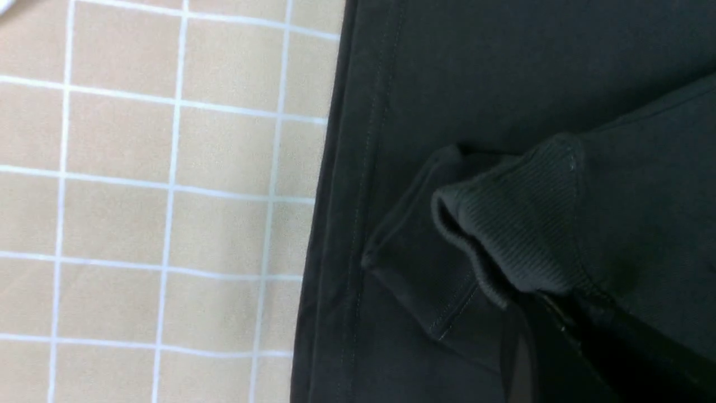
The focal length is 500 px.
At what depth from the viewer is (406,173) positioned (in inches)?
9.73

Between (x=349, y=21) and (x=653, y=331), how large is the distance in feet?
0.618

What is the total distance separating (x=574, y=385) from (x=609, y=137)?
7.66 inches

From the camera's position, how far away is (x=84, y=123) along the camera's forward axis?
0.230 m

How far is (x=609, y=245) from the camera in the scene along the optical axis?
9.37 inches

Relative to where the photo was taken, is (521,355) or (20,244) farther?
(20,244)

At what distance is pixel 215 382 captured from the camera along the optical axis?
0.254 m

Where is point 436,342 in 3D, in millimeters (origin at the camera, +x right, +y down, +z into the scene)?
(39, 69, 260)

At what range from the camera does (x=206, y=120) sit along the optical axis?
23.5cm

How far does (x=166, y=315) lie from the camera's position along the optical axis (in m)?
0.247

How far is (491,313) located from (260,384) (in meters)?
0.121

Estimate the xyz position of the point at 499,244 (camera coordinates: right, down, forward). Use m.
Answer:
(0.037, 0.010, 0.133)

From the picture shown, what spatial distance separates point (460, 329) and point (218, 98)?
0.532 ft

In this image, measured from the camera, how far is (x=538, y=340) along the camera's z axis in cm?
9.3

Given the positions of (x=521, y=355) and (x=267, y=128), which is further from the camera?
(x=267, y=128)

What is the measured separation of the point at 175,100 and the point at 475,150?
0.470 feet

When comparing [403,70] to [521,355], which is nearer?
[521,355]

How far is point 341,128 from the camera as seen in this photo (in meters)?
0.241

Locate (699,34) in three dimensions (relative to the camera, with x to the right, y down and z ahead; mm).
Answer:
(164, -84, 245)

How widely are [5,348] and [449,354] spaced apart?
21.6cm

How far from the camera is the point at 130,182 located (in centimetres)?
23.6
